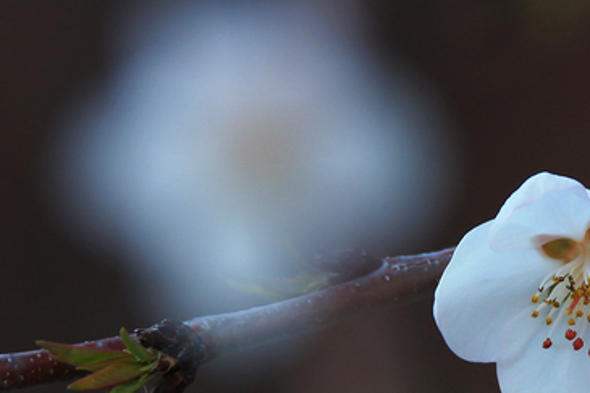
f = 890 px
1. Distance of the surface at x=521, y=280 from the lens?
96 mm
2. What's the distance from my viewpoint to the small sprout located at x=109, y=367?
80 mm
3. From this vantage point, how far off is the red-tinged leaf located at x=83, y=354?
78 mm
